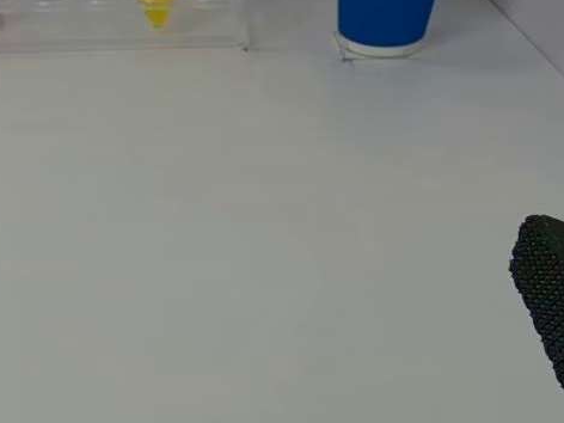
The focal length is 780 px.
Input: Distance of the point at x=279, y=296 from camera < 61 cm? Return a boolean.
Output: true
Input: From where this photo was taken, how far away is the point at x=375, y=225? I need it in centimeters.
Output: 38 cm
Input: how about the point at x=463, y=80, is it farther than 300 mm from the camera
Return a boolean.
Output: true
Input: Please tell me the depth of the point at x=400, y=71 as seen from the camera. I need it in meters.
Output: 0.53 m
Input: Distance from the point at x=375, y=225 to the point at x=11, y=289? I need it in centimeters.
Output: 17 cm
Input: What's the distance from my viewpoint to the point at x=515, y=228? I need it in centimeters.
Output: 39 cm
